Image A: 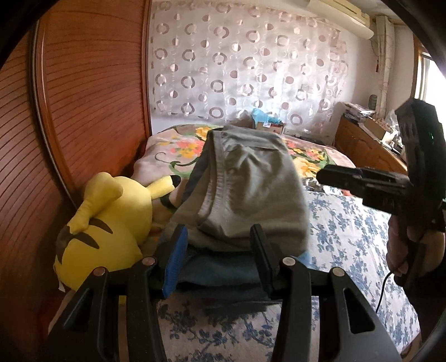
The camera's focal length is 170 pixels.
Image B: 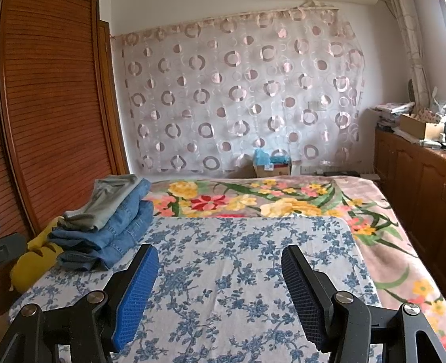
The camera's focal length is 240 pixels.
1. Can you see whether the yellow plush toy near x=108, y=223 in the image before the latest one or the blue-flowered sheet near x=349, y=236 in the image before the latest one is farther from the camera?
The yellow plush toy
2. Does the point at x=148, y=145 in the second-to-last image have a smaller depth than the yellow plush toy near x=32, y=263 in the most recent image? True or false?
False
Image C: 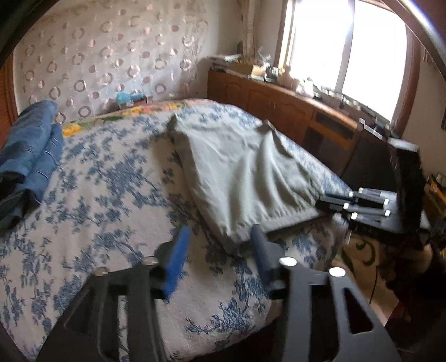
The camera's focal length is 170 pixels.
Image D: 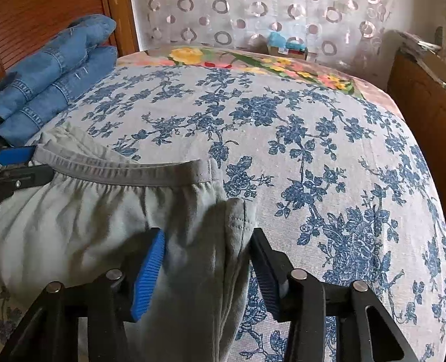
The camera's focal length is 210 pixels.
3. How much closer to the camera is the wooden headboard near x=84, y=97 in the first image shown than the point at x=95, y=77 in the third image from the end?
879mm
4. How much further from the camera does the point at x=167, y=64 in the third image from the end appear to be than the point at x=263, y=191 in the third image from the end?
712mm
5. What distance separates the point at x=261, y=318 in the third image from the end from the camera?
325mm
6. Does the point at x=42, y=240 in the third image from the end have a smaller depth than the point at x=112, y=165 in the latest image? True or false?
False
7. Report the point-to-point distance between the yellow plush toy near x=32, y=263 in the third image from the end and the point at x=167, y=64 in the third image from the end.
2044mm
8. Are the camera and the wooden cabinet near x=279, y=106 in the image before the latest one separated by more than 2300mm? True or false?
False
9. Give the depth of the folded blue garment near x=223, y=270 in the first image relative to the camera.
145mm
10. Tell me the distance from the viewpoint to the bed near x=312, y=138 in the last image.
216mm
